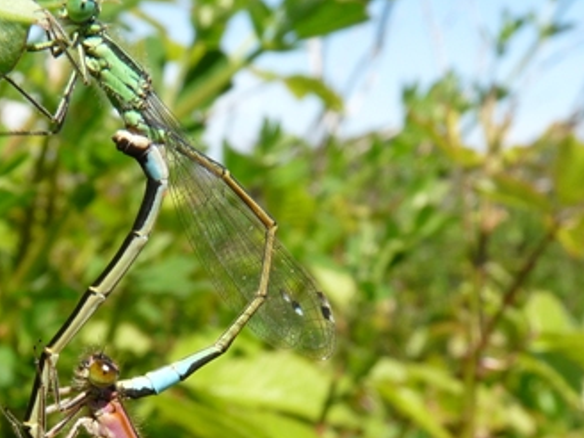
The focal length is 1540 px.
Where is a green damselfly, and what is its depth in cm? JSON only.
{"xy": [194, 202], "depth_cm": 8.4}
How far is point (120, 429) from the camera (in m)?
0.078
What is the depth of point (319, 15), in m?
0.093
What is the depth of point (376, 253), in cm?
11.6
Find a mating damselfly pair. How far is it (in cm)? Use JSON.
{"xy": [102, 387], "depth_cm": 7.7}
